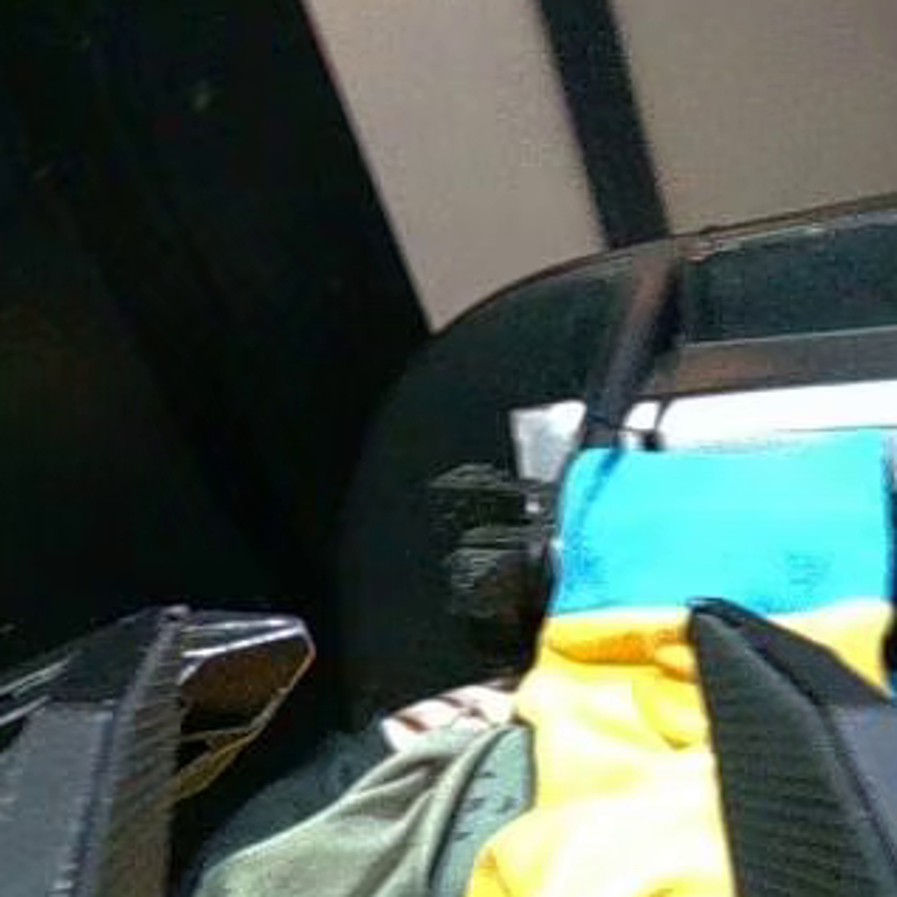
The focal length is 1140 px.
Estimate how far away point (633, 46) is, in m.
0.88
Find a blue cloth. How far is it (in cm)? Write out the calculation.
Location: (771, 531)
Edge pixels: (563, 539), (890, 518)
Span in the image = sqrt((890 - 563)**2 + (539 - 518)**2) = 328 px
Actual span ~ 8.4 cm
Depth = focal length * actual span / span in the image = 1140 * 8.4 / 328 = 29.2 cm
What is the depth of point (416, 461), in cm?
45.8
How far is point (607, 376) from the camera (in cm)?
35.8
